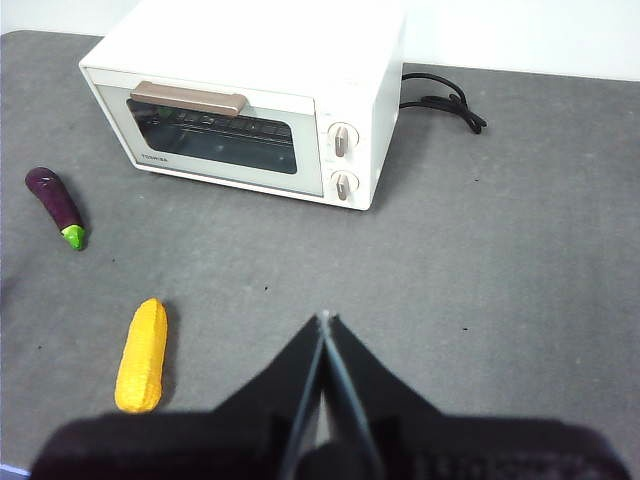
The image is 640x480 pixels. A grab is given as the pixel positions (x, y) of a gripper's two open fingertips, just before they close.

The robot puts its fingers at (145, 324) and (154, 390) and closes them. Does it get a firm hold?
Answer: No

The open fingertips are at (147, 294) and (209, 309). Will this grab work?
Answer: No

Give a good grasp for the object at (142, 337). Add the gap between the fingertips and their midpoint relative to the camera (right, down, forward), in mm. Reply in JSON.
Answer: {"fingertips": [[116, 360], [181, 359]], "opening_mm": 74, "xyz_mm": [-203, 138, 513]}

